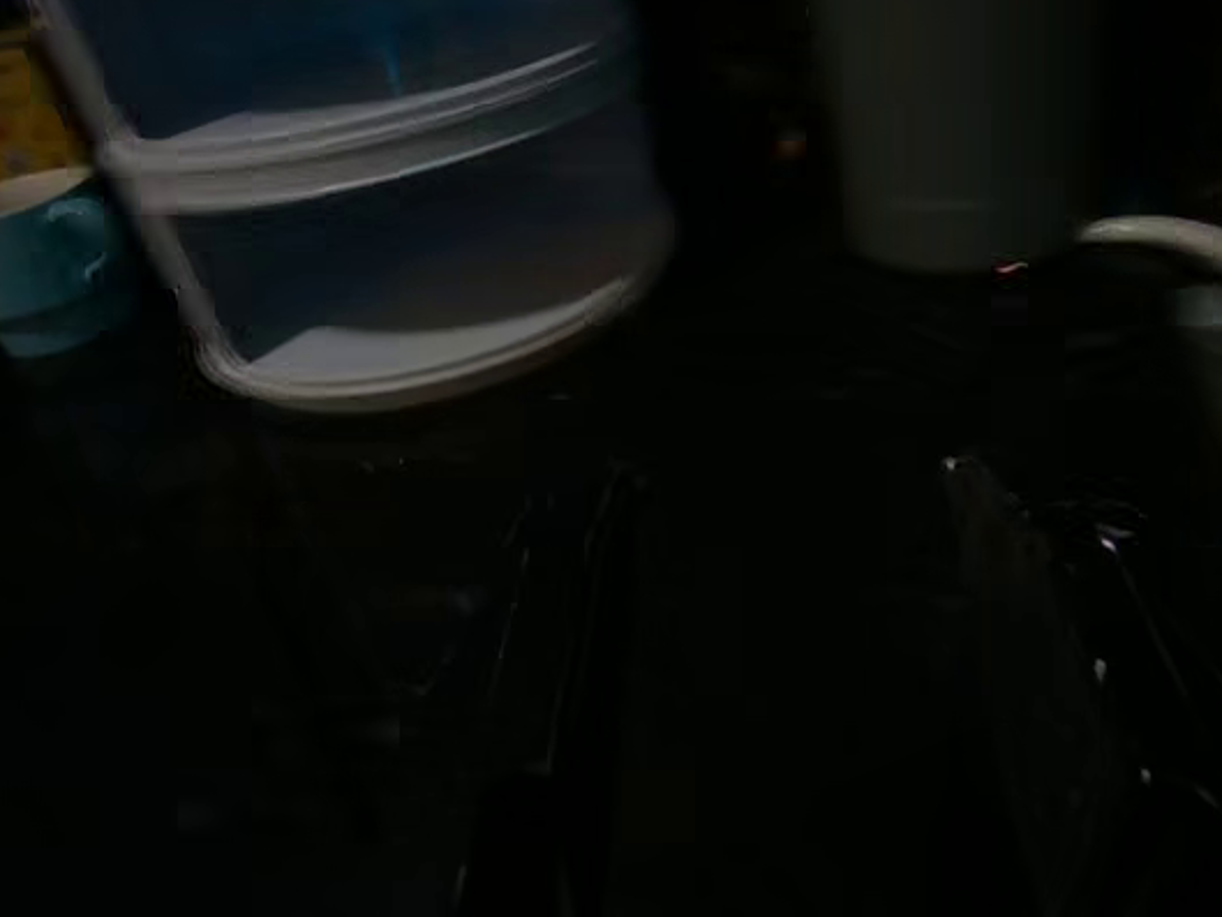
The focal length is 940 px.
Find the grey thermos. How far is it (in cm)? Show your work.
Position in the image: (950, 42)
Opposite edges: (814, 39), (1100, 39)
Size in pixels = 1100 - 814 = 286 px
Actual size ≈ 10.9 cm
Distance from the camera = focal length * actual size / size in pixels = 940 * 10.9 / 286 = 35.8 cm
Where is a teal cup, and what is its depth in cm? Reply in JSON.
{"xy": [38, 259], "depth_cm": 47.1}
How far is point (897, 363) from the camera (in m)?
0.348
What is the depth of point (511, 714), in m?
0.066
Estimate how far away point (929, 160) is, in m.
0.369
